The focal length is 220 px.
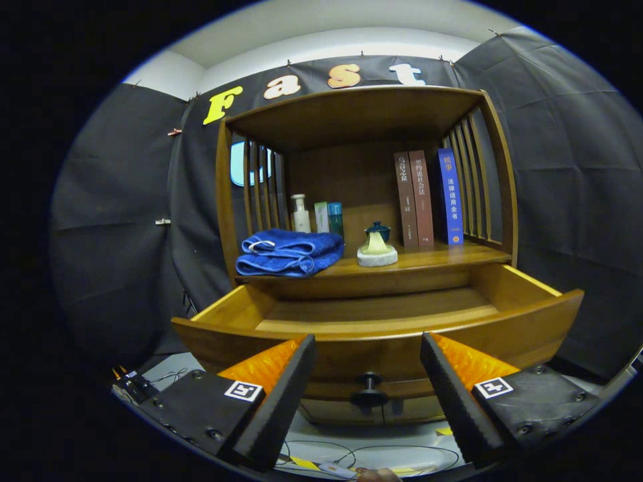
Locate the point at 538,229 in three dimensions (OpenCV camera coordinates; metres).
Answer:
(0.871, -0.069, 0.567)

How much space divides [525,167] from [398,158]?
684 mm

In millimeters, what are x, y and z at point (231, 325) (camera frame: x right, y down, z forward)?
(-165, 161, 335)

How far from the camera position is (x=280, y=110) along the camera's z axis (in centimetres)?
36.6

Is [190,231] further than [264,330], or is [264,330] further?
[190,231]

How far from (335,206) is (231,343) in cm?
45.7

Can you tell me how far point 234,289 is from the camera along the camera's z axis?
39.4cm

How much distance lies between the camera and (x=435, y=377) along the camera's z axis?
85 mm

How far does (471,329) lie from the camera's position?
139 mm

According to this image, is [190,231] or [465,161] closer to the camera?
[465,161]

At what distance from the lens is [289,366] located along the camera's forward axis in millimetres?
96

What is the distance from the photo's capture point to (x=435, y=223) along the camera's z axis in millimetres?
546

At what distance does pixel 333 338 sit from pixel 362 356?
0.034m

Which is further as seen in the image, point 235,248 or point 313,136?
point 313,136

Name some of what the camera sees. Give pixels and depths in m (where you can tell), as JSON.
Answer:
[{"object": "dark blue lidded pot", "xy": [380, 229]}, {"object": "folded blue towel", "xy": [289, 253], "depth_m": 0.380}, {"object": "countertop", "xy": [431, 258], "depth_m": 0.363}]

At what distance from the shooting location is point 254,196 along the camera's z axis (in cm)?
53.0

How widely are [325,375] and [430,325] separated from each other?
0.742ft

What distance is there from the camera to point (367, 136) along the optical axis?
57.3 cm
